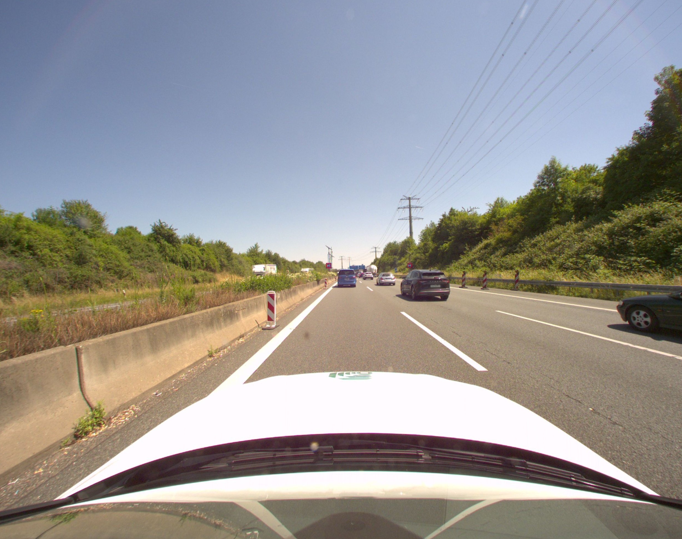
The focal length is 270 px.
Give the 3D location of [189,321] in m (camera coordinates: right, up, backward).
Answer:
(-2.59, -0.87, -4.64)

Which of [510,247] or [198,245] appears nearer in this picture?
[510,247]

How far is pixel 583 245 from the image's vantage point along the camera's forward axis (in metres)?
18.7

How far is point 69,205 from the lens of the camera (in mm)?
33523

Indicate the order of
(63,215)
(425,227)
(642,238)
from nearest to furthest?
(642,238) → (63,215) → (425,227)

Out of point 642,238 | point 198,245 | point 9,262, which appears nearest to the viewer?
point 642,238

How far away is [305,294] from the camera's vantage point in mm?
16572

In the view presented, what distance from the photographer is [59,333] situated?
3016 mm

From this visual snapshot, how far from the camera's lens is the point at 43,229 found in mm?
25338

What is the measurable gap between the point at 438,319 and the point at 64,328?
8.05 meters

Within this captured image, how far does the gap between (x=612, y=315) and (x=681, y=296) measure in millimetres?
3102

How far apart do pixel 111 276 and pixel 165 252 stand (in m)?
12.9

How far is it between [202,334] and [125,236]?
146 ft

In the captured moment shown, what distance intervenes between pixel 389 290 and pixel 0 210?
35.1 meters

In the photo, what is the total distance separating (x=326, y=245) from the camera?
55383 millimetres

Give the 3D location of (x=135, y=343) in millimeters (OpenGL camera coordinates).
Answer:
(-2651, -950, -3525)

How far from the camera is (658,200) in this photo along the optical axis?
15.7 metres

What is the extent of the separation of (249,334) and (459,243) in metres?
44.9

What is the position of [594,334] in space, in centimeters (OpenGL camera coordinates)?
(572, -145, -587)

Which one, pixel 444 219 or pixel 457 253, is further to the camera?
pixel 444 219

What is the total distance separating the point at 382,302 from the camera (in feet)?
43.0

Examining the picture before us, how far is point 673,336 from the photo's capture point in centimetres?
557

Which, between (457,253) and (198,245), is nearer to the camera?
(457,253)
